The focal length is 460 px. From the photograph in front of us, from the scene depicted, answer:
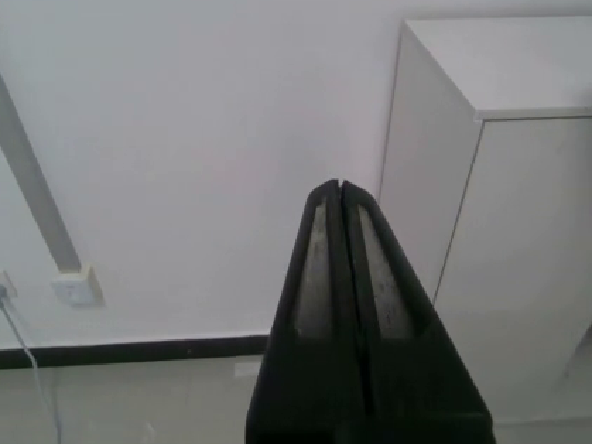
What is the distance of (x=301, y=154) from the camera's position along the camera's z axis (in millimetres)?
694

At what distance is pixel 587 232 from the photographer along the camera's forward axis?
47.6cm

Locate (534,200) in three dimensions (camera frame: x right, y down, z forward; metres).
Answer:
(0.227, -0.021, 0.435)

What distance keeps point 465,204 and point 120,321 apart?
2.444ft

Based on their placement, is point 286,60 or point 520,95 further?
point 286,60

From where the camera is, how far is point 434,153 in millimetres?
486

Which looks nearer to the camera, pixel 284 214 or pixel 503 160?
pixel 503 160

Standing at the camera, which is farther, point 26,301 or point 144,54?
point 26,301

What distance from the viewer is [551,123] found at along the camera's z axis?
1.246ft

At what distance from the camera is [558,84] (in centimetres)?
41.3

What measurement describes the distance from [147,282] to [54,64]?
16.28 inches

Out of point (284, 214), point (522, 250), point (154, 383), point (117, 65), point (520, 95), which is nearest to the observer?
point (520, 95)

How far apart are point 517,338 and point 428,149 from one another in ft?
0.958

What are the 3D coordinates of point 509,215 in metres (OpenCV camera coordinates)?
(0.207, -0.006, 0.444)

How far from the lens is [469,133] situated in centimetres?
39.4

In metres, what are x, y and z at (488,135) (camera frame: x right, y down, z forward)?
(0.158, -0.072, 0.378)

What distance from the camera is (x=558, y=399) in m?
0.810

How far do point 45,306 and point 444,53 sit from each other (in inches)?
32.33

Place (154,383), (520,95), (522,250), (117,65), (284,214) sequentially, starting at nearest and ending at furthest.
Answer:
(520,95) < (522,250) < (117,65) < (284,214) < (154,383)

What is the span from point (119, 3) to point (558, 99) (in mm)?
485

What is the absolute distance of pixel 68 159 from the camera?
26.54 inches

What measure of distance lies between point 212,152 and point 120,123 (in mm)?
131

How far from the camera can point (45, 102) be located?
61.6 centimetres
